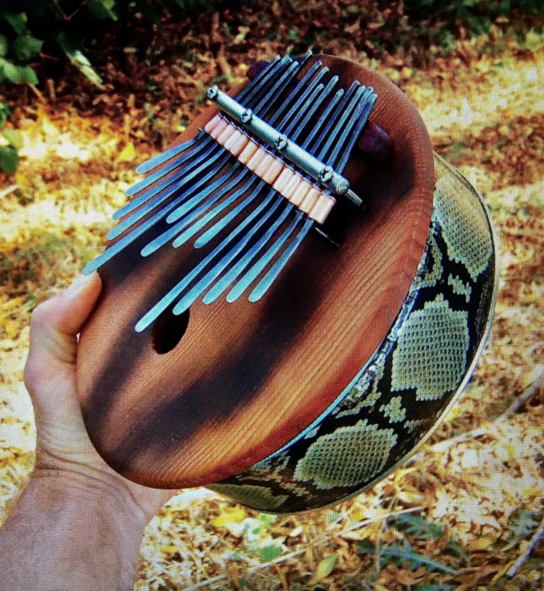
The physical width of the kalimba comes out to 21 cm.
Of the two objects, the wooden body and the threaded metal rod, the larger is the wooden body.
